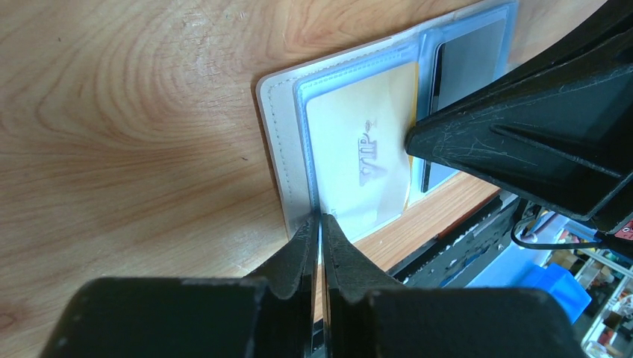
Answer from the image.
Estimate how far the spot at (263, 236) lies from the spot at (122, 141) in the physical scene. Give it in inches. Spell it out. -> Three inches.
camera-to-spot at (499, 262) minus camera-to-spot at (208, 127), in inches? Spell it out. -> Fifteen inches.
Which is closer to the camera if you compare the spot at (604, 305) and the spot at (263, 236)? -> The spot at (263, 236).
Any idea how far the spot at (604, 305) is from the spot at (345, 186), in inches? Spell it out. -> Two hundred twenty-three inches.
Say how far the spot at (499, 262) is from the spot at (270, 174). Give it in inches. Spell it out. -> Eighteen inches.
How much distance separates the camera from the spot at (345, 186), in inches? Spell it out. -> Six inches.
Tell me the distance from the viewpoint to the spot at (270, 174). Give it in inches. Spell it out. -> Five inches.
